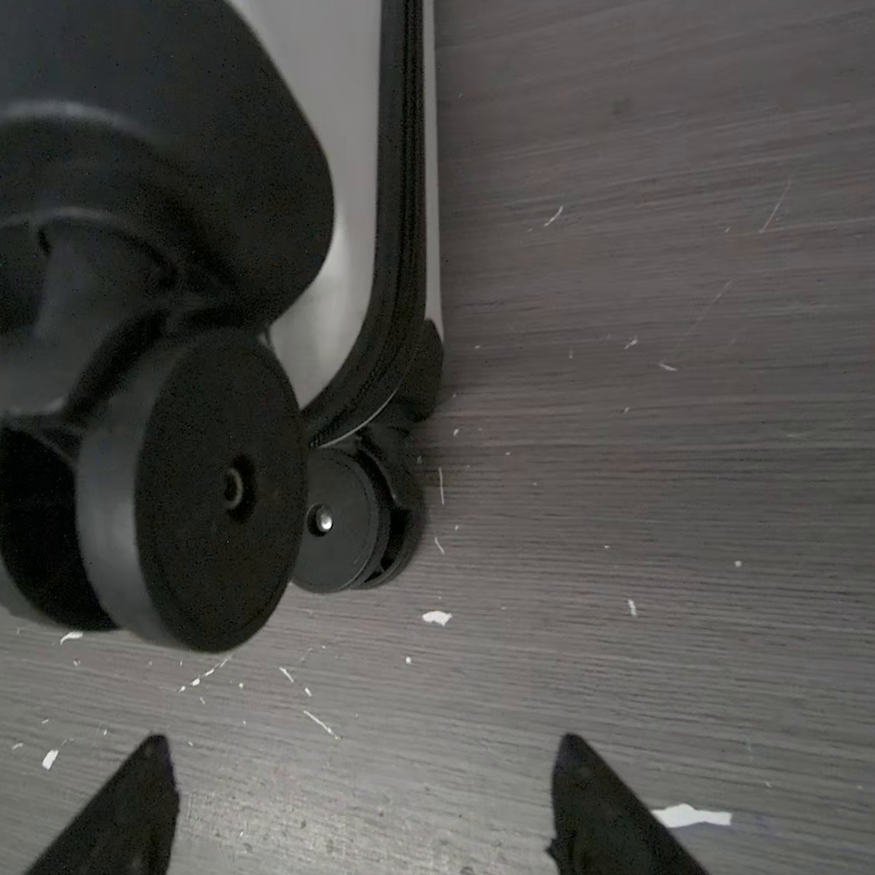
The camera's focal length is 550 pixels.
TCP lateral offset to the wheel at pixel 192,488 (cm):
left by 3
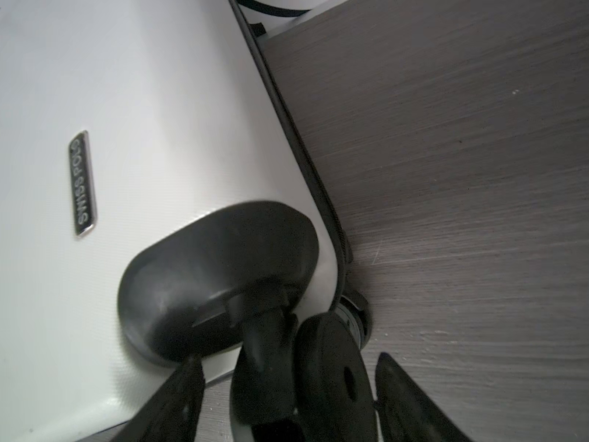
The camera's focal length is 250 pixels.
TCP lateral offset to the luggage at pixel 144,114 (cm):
left by 7
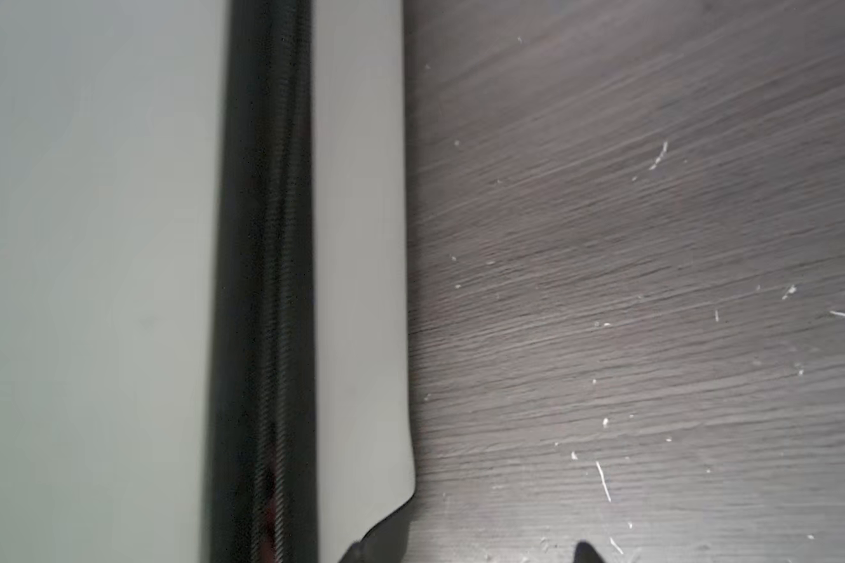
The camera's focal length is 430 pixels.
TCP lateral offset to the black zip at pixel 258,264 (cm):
left by 6
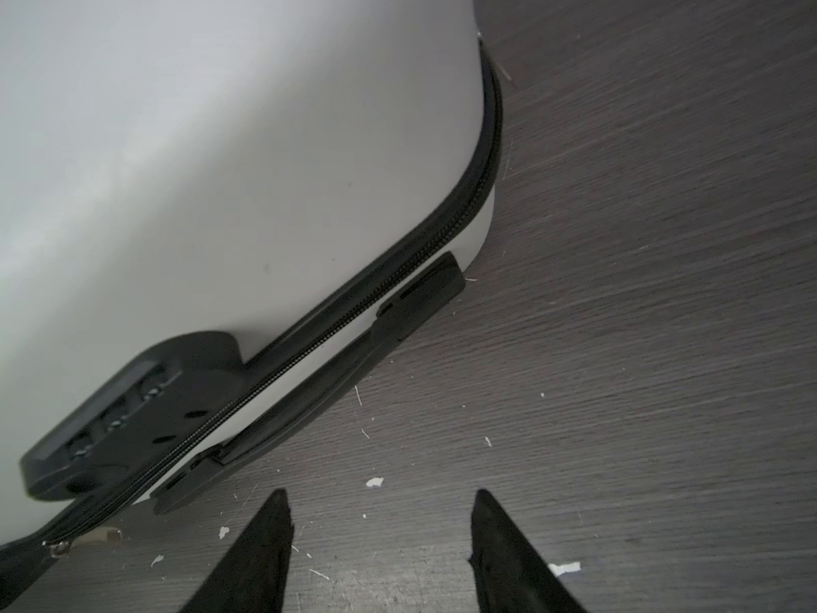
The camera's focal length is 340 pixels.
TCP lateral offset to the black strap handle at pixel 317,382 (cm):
left by 3
